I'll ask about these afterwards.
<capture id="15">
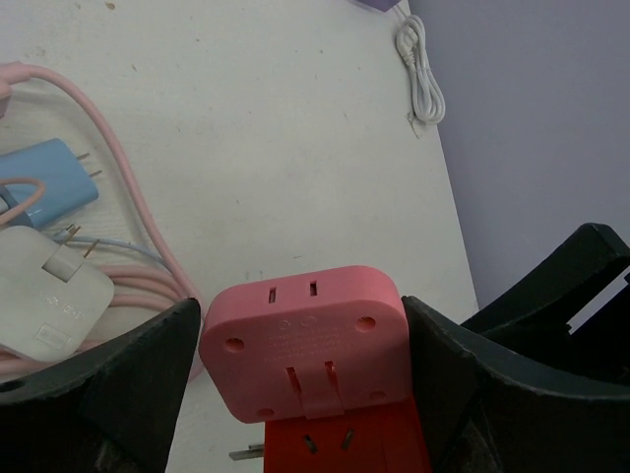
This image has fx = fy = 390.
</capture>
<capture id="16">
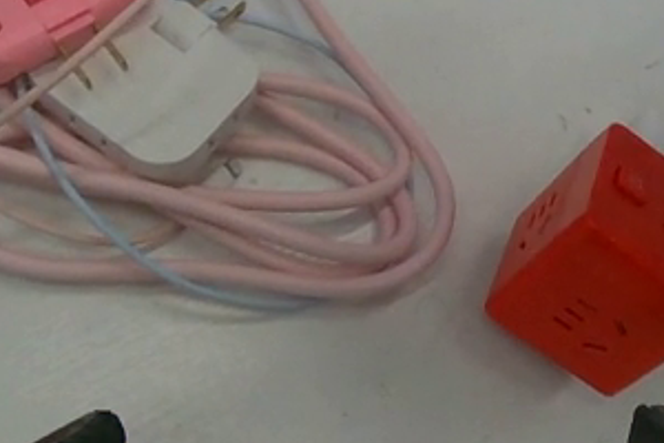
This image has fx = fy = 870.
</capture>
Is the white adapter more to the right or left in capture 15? left
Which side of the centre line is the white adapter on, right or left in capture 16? left
